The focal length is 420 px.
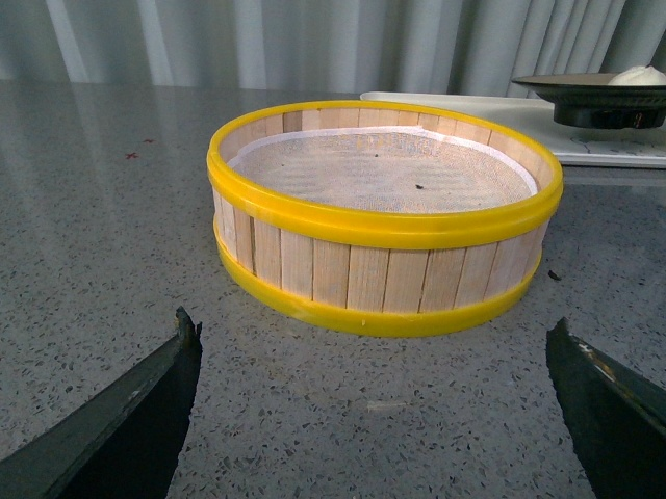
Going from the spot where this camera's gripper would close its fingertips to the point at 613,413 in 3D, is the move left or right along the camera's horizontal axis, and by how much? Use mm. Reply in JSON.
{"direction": "right", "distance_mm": 45}

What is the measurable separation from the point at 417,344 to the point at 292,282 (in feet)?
0.227

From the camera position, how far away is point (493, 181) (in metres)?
0.304

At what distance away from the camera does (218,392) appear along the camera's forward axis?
0.577 ft

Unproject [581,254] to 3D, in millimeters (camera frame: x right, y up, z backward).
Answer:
(173, 1, -287)

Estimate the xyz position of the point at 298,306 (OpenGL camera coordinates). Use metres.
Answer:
(-0.017, -0.026, -0.211)

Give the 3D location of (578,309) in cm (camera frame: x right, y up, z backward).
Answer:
(13.9, -3.0, -23.4)

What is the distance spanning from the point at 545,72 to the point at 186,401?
780 millimetres

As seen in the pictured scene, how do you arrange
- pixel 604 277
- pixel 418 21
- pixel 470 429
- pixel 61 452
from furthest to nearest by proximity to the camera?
pixel 418 21
pixel 604 277
pixel 470 429
pixel 61 452

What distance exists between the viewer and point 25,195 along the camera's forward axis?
0.326 m

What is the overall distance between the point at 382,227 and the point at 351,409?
77mm

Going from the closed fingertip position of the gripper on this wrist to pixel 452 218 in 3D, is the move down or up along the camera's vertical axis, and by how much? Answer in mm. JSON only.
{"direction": "up", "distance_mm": 37}

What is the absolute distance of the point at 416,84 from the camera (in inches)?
27.77

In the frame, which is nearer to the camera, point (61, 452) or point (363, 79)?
point (61, 452)

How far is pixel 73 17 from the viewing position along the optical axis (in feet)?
2.107

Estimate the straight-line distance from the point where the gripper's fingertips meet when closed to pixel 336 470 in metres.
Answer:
0.073

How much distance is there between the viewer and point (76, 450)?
0.062 meters

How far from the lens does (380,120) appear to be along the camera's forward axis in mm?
363

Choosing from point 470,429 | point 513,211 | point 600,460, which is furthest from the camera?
point 513,211

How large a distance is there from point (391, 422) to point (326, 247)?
0.079 m

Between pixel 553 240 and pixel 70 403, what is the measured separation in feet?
1.011

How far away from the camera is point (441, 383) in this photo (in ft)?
0.608

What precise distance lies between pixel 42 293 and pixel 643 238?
0.404m

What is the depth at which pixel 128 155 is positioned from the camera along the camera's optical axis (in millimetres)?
411

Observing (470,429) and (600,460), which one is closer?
(600,460)

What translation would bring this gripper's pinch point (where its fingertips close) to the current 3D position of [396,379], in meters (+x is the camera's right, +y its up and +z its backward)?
(0.020, -0.035, -0.085)

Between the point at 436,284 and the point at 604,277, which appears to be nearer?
the point at 436,284
